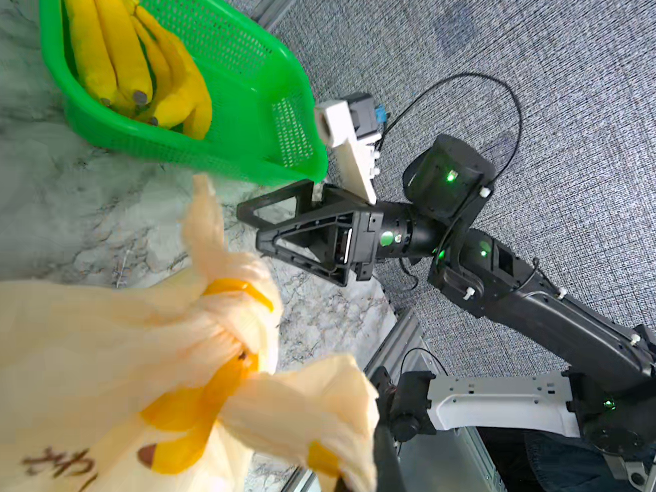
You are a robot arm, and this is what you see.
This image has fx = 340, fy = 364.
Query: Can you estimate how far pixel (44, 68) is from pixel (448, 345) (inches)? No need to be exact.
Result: Approximately 33 in.
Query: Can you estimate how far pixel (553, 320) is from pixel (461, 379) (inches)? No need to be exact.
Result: Approximately 8 in.
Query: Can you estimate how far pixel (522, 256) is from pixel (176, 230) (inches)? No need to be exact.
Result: Approximately 25 in.
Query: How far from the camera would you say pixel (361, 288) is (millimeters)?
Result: Approximately 718 mm.
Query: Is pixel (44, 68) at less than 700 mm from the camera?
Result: Yes.
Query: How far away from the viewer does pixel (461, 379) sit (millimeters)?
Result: Approximately 481 mm.
